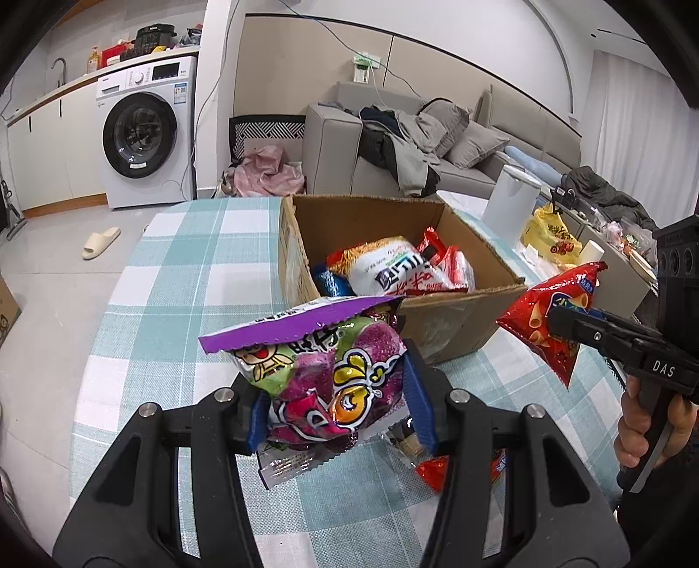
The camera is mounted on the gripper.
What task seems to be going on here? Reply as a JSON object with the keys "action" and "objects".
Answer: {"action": "picking up and moving with grippers", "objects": "snack packets"}
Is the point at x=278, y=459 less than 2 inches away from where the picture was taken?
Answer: no
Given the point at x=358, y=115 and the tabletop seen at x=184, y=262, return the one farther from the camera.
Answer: the point at x=358, y=115
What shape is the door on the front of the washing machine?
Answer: Round
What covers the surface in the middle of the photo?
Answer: It is covered with a checked cloth in pale blue-green and white.
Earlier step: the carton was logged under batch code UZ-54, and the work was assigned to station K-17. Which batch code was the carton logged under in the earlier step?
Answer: The carton was logged under batch code UZ-54.
